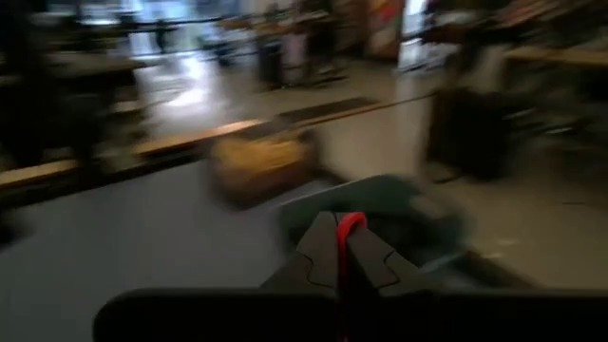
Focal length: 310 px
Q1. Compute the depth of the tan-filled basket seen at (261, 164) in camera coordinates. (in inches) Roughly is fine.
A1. 20

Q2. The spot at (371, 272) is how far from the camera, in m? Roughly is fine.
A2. 0.07

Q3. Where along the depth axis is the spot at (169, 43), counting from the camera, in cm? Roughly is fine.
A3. 385

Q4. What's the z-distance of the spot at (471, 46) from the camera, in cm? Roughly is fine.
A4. 254

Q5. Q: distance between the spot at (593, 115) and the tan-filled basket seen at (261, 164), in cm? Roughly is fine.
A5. 262

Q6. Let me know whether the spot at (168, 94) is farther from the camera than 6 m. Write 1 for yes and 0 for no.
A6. 0

